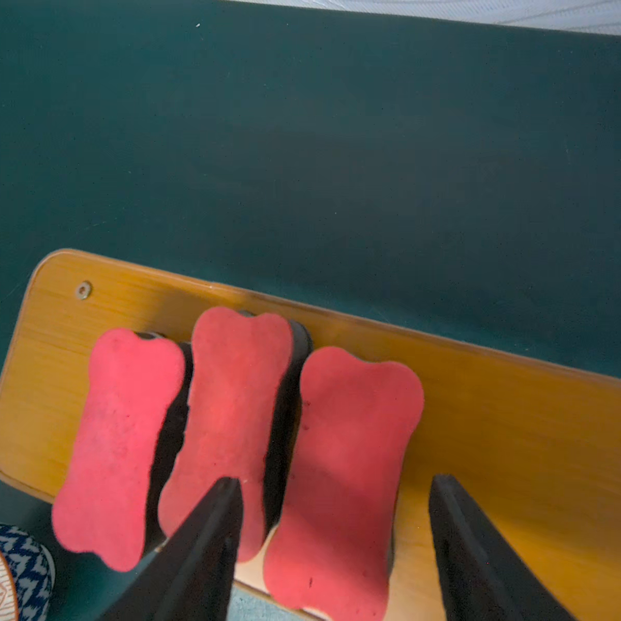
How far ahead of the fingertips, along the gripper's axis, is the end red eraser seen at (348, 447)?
Around 1.2 centimetres to go.
